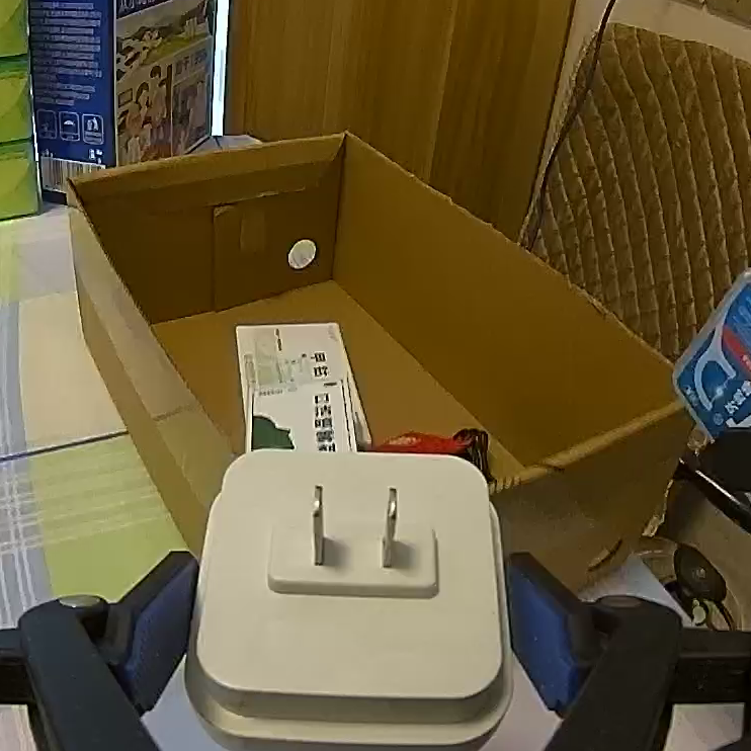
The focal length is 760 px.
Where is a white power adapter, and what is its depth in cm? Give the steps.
Pixel: (353, 600)
Endpoints: (197, 601), (505, 612)
Size in pixels = √((505 - 197)² + (612 - 601)²) = 308 px
Real size ≈ 5.5 cm
Depth = focal length · real size / size in pixels = 760 · 5.5 / 308 = 13.6 cm
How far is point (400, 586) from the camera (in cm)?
12.9
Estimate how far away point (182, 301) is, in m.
0.551
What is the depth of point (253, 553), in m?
0.136
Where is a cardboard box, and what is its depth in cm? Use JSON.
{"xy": [460, 327], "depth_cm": 49.2}
